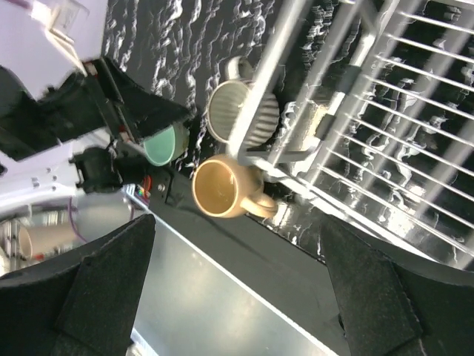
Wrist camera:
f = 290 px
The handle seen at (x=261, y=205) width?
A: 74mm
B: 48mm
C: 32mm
B
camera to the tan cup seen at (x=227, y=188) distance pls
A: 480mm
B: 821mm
A
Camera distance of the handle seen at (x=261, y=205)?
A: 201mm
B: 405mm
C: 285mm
B
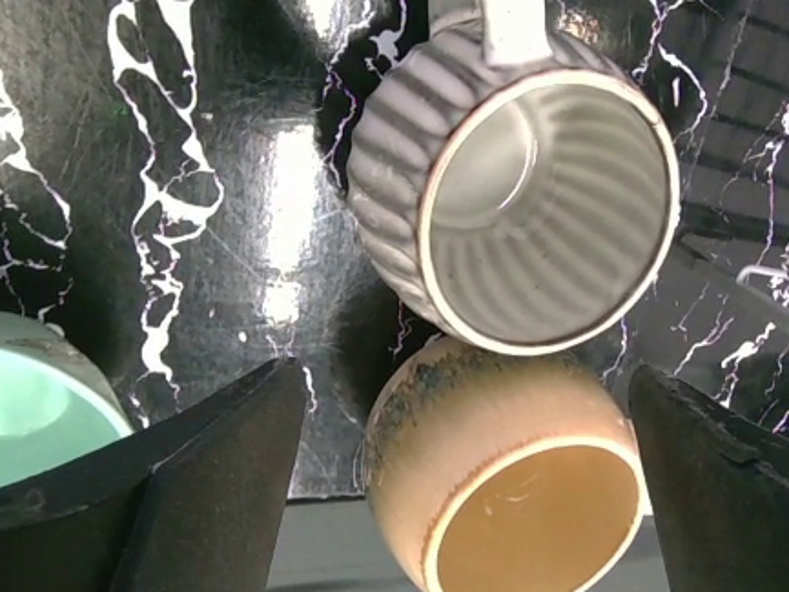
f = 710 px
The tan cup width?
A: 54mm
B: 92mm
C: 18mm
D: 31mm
B
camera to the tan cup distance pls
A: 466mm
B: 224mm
B
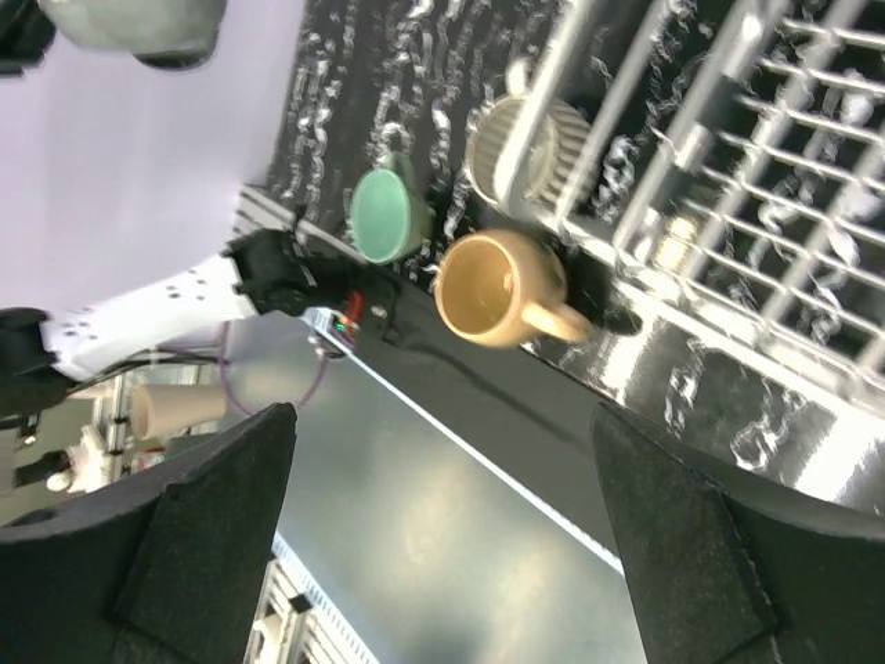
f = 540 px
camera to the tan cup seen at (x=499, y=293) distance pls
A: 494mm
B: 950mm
A
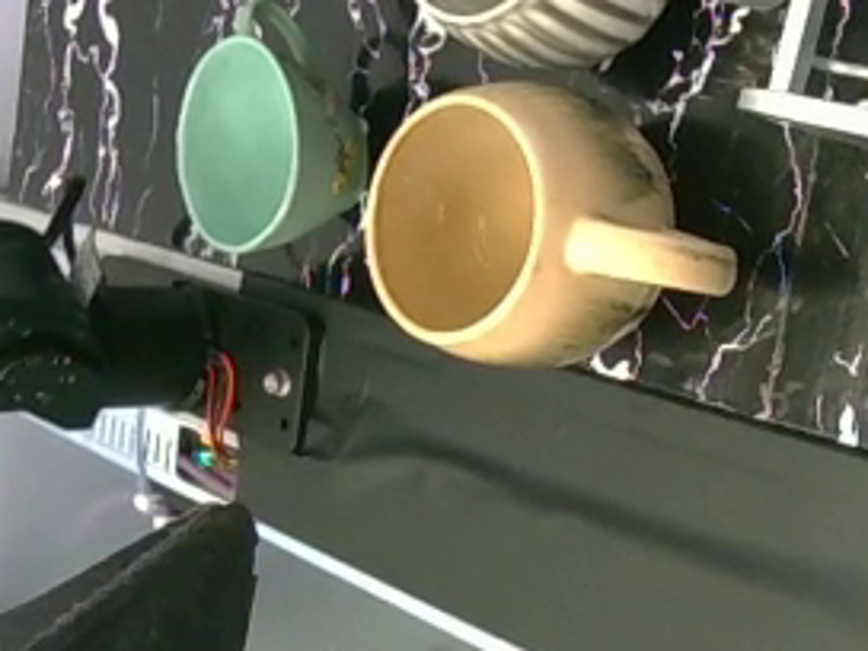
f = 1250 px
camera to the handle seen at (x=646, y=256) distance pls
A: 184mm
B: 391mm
B
